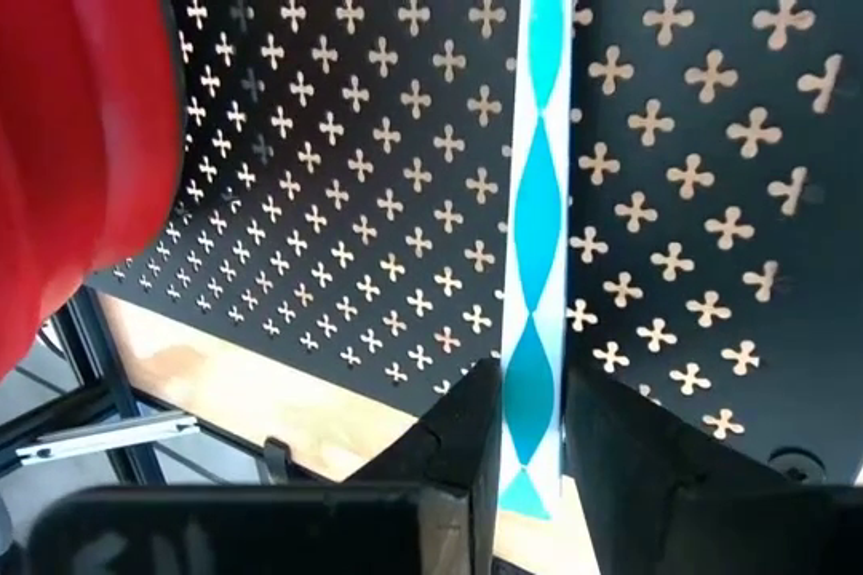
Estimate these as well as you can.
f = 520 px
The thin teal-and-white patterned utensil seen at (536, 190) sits 4.0 cm from the gripper's fingertips.
